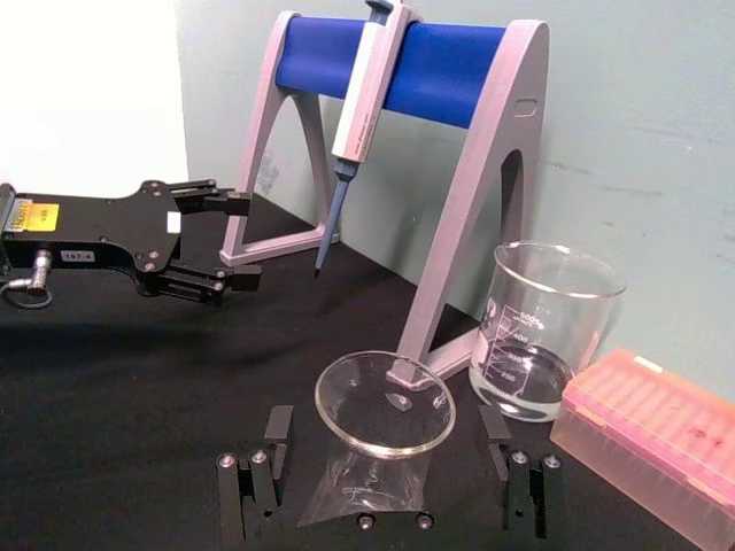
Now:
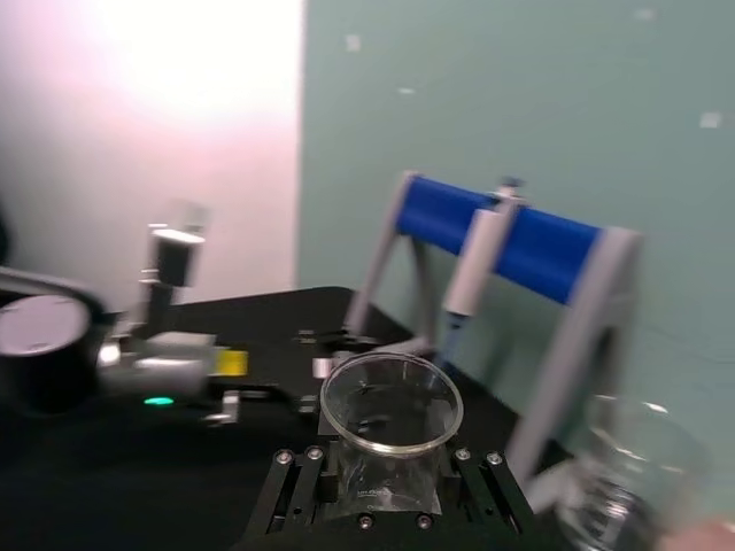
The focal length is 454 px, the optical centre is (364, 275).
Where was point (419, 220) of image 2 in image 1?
[301, 68]
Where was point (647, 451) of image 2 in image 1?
[555, 298]
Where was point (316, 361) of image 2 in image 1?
[169, 214]
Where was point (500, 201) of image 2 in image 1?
[386, 9]
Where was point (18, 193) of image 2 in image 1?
out of view
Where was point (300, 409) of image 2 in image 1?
[142, 268]
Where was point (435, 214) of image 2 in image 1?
[318, 54]
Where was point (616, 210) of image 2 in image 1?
hidden
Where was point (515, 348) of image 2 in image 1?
[419, 220]
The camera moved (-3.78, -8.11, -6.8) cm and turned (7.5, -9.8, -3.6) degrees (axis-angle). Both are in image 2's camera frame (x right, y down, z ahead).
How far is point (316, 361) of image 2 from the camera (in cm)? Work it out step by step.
Match in image 1: (169, 214)
Lens distortion: small
Without the rotation = (169, 214) rotated by (-7.5, 9.8, 3.6) degrees = (259, 267)
Parallax in y = 267 - 361 = -94 px
Pixels from centre = 267 - 275 = -8 px
Depth = (focal length * move down - pixels from centre * move ahead) / parallax = (454 * (-8.11) - (-8) * (-6.8)) / (-94) = (-3681.94 - 54.4) / (-94) = -3736.34 / (-94) = 39.7 cm
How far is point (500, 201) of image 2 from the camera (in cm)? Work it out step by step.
Match in image 1: (386, 9)
Lens distortion: small
Without the rotation = (386, 9) rotated by (-7.5, 9.8, 3.6) degrees = (476, 82)
Parallax in y = 82 - 201 = -119 px
Pixels from centre = 82 - 275 = -193 px
Depth = (focal length * move down - pixels from centre * move ahead) / parallax = (454 * (-8.11) - (-193) * (-6.8)) / (-119) = (-3681.94 - 1312.4) / (-119) = -4994.34 / (-119) = 42.0 cm
